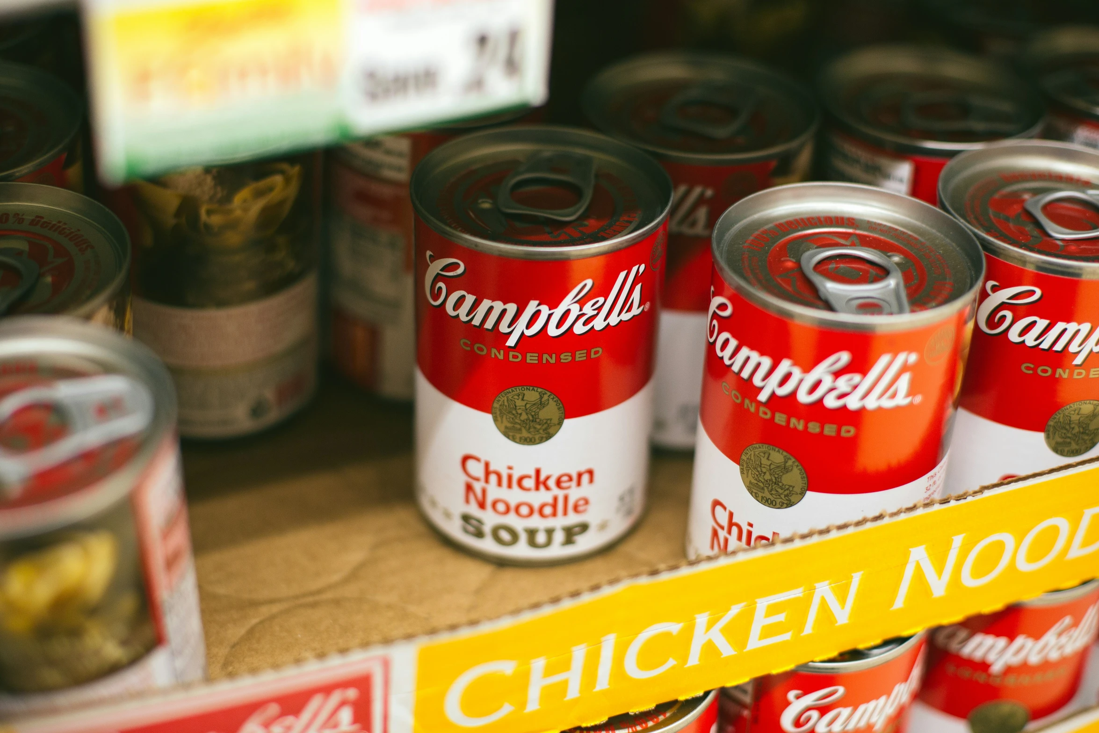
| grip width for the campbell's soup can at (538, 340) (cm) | 6.1 |
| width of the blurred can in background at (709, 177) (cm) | 6.5 |
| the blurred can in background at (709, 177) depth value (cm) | 47.5 |
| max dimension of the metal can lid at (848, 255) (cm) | 6.8 |
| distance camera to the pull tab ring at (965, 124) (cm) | 50.6 |
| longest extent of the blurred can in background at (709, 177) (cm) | 11.3 |
